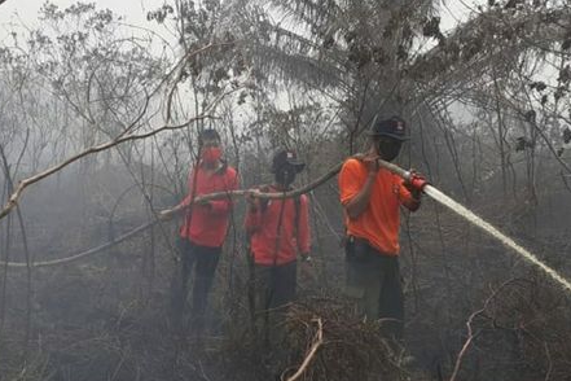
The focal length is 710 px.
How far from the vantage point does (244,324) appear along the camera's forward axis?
4826mm

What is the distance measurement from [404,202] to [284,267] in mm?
1608

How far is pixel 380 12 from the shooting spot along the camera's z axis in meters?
7.46

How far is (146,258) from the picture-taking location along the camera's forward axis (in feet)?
26.1

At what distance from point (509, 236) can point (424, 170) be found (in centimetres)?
152

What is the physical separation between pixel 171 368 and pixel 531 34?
457 centimetres

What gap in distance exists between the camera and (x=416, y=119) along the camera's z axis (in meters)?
8.58

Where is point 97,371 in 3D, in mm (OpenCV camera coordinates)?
(-1514, 1452, 5743)

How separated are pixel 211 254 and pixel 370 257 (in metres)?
2.09

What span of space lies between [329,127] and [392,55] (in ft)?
6.46

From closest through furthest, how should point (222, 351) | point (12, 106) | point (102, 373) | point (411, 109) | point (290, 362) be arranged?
1. point (290, 362)
2. point (222, 351)
3. point (102, 373)
4. point (411, 109)
5. point (12, 106)

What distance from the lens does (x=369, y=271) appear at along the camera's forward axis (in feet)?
14.9

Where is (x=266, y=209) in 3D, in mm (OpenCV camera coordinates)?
(-154, 145, 5567)

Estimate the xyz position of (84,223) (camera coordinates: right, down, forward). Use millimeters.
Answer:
(-3120, 511, 10957)

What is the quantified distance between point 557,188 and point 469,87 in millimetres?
2974

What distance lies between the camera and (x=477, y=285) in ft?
22.4

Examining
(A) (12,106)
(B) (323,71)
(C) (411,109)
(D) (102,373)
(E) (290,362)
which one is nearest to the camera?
(E) (290,362)

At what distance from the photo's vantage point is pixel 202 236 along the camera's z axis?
6176 mm

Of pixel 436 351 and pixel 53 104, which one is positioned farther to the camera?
pixel 53 104

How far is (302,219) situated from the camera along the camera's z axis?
5673mm

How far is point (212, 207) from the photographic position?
6.14 m

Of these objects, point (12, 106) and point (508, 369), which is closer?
point (508, 369)

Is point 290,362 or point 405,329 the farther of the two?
point 405,329
